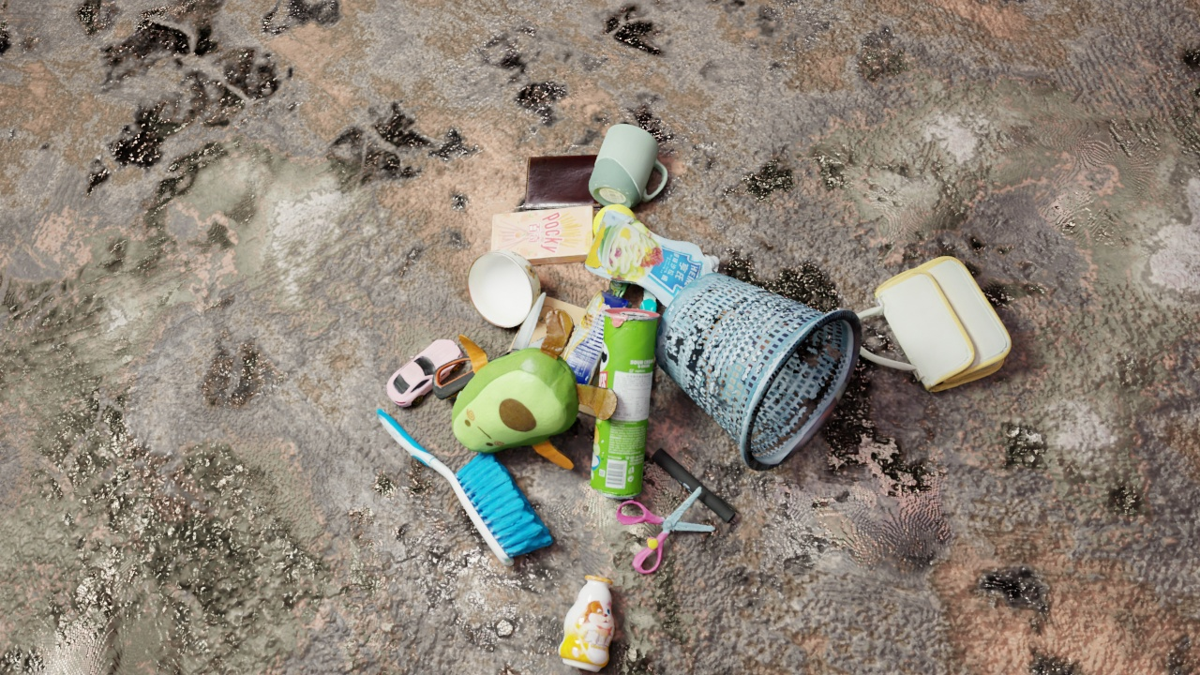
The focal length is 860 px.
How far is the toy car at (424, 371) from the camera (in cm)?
124.3
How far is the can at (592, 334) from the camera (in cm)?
118.5
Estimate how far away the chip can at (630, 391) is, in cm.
109.5
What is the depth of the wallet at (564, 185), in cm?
134.2
